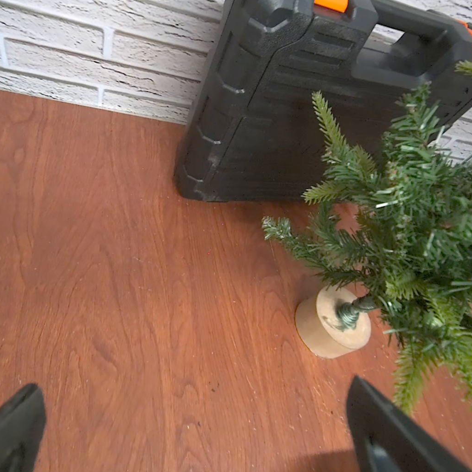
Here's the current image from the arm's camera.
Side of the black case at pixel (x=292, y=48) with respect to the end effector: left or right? Right.
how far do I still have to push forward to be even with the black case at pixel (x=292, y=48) 25.1 centimetres.
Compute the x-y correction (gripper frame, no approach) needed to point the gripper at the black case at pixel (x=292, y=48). Right: 8.5 centimetres; up: 8.8 centimetres.
